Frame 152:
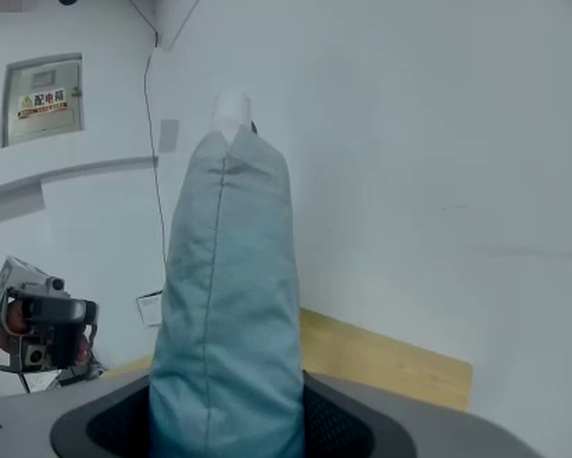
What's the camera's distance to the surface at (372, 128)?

The surface at (372, 128) lies at roughly 452 millimetres from the camera.

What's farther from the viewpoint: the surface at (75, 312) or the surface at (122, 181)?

Of the surface at (75, 312) and the surface at (122, 181), the one with the larger depth is the surface at (122, 181).

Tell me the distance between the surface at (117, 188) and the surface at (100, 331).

A straight line from the surface at (117, 188) to the surface at (100, 331) would be 846 millimetres long.

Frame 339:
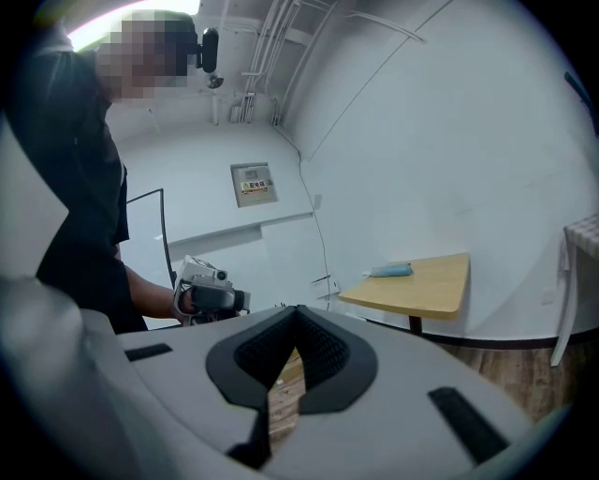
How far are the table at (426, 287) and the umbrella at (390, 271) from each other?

The 3D distance between the table at (426, 287) and the umbrella at (390, 271) comes to 292 millimetres.

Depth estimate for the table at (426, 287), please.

The table at (426, 287) appears at a camera distance of 483 millimetres.

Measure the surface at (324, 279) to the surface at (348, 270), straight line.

The distance from the surface at (324, 279) to the surface at (348, 270) is 302 millimetres.

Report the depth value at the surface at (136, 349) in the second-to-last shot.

From where the picture was taken, the surface at (136, 349) in the second-to-last shot is about 927 millimetres away.

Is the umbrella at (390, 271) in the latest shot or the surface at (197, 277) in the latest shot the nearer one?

Between the umbrella at (390, 271) in the latest shot and the surface at (197, 277) in the latest shot, the lens is nearest to the surface at (197, 277) in the latest shot.

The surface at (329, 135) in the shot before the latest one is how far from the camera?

From where the picture was taken, the surface at (329, 135) in the shot before the latest one is about 522 millimetres away.

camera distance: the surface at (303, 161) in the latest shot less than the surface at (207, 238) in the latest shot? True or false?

False.

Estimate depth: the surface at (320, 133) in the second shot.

From the lens, the surface at (320, 133) in the second shot is about 1410 millimetres away.

